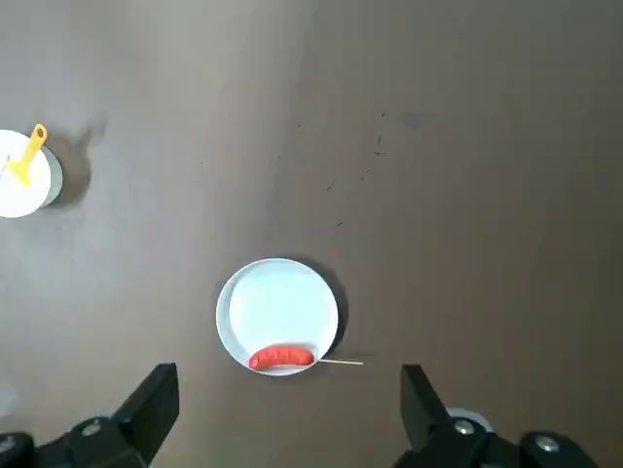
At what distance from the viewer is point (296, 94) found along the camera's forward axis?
0.542 m

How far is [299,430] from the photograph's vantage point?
0.609 m

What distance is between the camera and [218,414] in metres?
0.606

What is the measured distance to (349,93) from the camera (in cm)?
54.2

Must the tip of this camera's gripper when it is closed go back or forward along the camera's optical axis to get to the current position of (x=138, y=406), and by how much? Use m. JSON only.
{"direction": "back", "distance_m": 0.048}

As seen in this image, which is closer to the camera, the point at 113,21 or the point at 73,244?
the point at 113,21

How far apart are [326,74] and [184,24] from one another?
0.214m

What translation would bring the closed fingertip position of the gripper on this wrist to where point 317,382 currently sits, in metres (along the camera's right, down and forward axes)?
(0.016, 0.179, 0.443)

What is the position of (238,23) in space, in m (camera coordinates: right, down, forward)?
(-0.106, -0.300, 0.531)

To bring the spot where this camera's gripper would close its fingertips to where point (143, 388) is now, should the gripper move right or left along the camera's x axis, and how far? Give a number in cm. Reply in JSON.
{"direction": "left", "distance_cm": 4.5}

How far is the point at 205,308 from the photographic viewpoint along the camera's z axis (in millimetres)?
584

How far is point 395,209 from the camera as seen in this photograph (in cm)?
56.2

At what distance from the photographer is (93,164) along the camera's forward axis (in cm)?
55.7

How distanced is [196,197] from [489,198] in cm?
43.7

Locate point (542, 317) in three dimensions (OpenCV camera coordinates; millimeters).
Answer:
(356, 127, 580)

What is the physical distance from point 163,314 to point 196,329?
56 mm

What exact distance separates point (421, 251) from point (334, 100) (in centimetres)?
25.6

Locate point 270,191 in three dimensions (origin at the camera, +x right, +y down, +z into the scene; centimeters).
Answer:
(-6.3, -6.5, 56.1)

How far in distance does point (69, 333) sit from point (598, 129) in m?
0.859

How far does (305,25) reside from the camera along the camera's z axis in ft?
1.741

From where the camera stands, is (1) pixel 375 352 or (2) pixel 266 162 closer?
(2) pixel 266 162

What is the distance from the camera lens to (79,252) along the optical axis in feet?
1.882

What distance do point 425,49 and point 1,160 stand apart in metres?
0.632

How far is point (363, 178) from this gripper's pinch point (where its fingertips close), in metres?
0.433
